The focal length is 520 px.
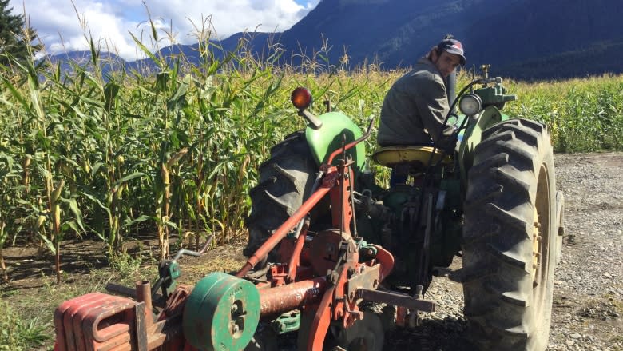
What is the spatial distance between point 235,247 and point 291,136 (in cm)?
201

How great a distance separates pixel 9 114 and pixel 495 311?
4.20 meters

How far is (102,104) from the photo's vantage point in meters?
3.98

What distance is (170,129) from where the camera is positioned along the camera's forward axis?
14.0 ft

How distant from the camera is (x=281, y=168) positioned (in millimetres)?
2912

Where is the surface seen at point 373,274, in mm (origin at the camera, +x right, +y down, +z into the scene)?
(285, 455, 2410)

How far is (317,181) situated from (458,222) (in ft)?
3.45

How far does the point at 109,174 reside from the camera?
162 inches

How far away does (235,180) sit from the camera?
4832 millimetres

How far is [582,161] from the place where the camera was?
10031mm

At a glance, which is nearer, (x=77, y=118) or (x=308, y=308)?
(x=308, y=308)

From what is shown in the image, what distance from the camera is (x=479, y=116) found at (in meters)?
3.15

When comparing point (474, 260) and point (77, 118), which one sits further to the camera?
point (77, 118)

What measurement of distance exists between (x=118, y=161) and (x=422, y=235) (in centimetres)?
253

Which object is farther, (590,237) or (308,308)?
(590,237)

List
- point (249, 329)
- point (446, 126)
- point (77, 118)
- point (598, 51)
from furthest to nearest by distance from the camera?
point (598, 51) > point (77, 118) > point (446, 126) > point (249, 329)

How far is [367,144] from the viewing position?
19.7ft

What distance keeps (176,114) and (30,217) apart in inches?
54.1

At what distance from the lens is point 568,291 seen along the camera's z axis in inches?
152

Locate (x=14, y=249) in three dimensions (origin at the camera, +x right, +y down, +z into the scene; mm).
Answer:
(-2678, 670, 4730)

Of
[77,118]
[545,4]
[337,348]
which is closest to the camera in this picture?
[337,348]

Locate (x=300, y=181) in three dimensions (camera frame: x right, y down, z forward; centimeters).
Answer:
(-6, 3, 288)

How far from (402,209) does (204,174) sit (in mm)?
2264
